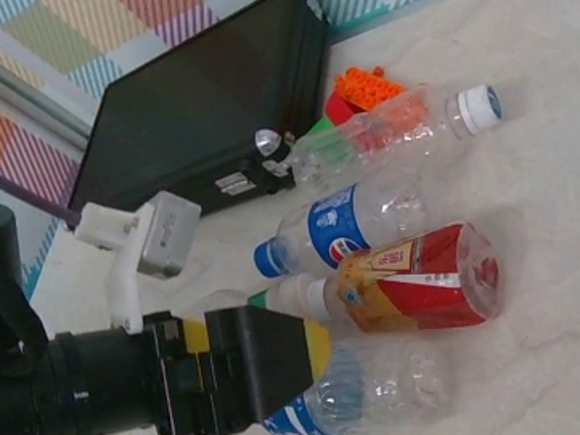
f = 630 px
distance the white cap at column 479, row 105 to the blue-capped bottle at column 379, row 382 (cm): 20.3
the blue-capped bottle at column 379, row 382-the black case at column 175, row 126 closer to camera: blue-capped bottle
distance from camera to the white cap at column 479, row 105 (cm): 43.4
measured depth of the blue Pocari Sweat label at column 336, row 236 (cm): 44.8
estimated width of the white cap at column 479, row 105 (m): 0.028
